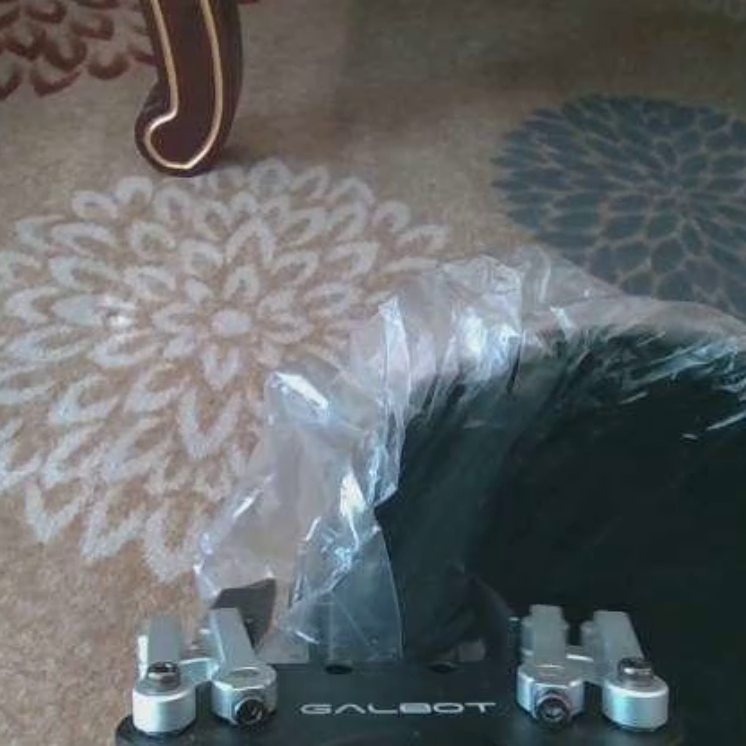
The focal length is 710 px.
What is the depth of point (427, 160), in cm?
71.5
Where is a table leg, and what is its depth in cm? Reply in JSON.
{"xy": [189, 81], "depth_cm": 60.5}
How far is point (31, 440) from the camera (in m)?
0.49
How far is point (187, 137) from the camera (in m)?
0.65
